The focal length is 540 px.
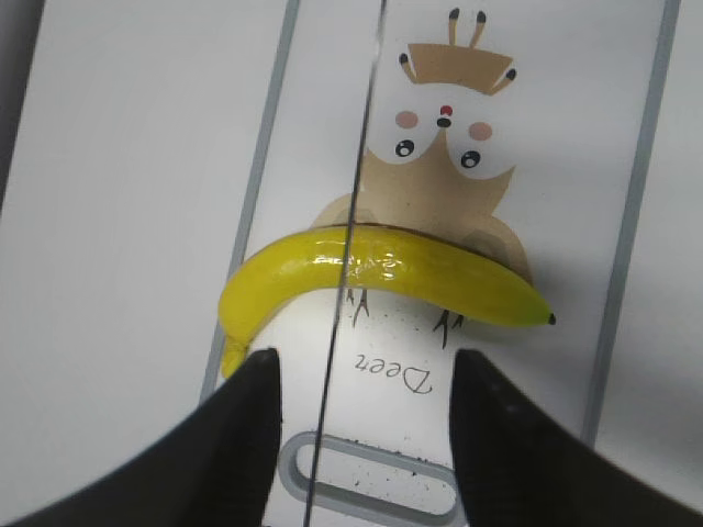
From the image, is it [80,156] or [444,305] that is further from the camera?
[80,156]

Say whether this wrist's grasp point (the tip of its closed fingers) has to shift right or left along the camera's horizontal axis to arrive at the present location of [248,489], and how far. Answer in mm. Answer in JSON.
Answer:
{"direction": "left", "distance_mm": 22}

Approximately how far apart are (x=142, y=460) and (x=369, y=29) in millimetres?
287

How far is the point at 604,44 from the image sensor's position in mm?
296

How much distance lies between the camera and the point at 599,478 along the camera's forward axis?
0.235 feet

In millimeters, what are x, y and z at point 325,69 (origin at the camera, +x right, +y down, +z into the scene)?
(-17, -105, 318)

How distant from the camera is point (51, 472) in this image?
1.165 ft

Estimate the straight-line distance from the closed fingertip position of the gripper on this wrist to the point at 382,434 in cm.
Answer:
21.3

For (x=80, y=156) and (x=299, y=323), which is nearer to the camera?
(x=299, y=323)

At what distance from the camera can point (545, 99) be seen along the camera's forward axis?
30.0 centimetres

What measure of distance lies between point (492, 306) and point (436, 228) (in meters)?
0.057

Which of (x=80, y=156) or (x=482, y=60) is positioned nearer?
(x=482, y=60)

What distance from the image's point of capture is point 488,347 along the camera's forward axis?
1.007ft

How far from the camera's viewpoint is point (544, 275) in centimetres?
30.2

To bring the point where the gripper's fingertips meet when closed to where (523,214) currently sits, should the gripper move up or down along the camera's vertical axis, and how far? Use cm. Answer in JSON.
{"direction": "up", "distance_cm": 5.1}

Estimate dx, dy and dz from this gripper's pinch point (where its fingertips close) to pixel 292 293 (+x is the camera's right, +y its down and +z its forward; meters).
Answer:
(-0.036, -0.007, 0.175)

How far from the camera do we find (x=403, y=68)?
1.021 feet

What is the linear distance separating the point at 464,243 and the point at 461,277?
0.033 meters

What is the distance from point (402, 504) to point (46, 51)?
0.361 meters

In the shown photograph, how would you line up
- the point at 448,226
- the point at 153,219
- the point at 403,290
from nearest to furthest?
the point at 403,290 < the point at 448,226 < the point at 153,219

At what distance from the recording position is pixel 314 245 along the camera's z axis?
0.291 meters

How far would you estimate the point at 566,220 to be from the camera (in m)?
0.300

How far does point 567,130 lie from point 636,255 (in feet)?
0.259

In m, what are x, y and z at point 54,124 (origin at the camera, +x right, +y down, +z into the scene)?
(-0.194, -0.079, 0.352)

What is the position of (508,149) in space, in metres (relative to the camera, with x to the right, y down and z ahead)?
(0.086, -0.055, 0.303)

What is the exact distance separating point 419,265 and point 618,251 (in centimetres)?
11.2

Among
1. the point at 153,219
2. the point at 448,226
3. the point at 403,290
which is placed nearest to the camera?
the point at 403,290
